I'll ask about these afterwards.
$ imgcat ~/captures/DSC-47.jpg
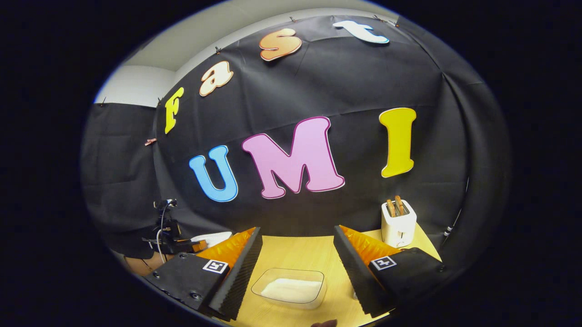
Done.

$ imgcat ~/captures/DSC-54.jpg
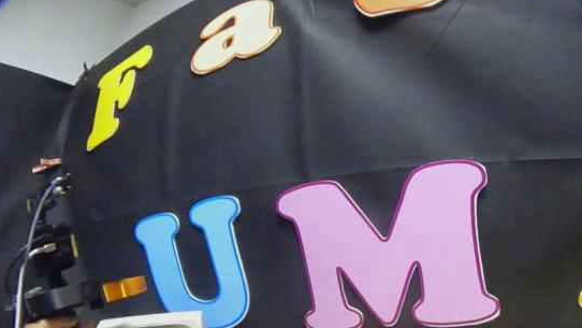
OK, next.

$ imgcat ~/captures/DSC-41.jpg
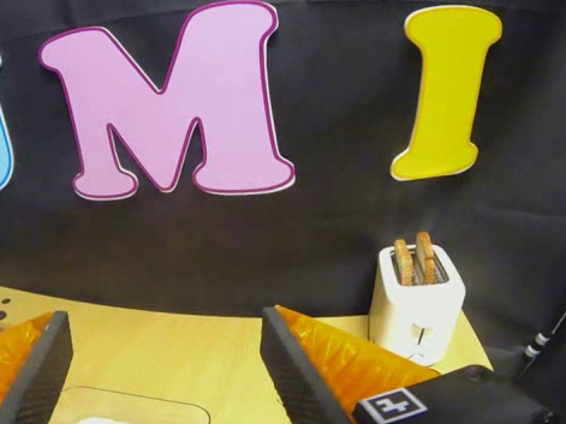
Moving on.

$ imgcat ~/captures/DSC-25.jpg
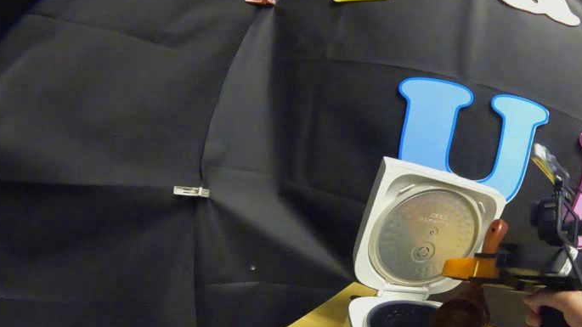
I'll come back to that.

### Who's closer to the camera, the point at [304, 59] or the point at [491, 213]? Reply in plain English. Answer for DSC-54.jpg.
The point at [491, 213] sits closer.

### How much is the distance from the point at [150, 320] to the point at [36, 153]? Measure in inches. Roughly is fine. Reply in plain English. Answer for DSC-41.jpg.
Straight line: 18 in.

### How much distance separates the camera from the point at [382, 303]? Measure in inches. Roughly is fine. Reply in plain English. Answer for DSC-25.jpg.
That's 15 in.

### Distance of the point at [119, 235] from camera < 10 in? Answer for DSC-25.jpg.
No

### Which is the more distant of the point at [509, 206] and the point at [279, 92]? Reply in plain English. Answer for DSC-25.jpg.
Farther: the point at [279, 92]

